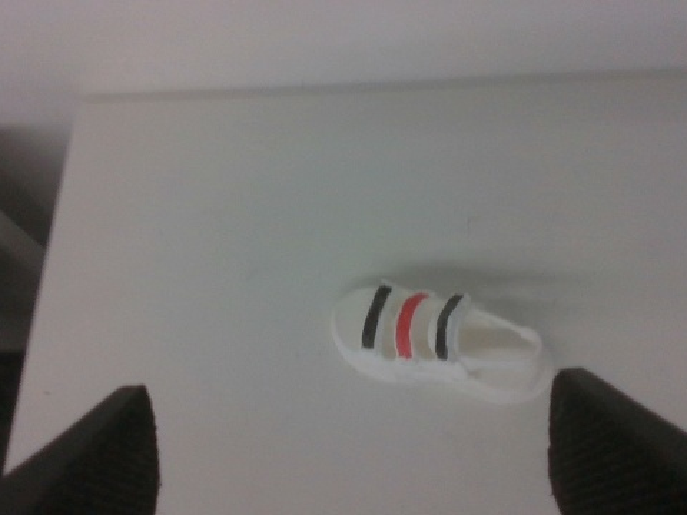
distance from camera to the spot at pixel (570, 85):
20 inches
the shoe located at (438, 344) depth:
14 inches
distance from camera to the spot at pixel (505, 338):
14 inches
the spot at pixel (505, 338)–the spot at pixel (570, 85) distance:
9 inches
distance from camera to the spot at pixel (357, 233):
17 inches
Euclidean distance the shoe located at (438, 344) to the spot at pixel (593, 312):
5 inches
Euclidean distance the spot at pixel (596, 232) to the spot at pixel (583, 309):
2 inches
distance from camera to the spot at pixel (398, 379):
16 inches
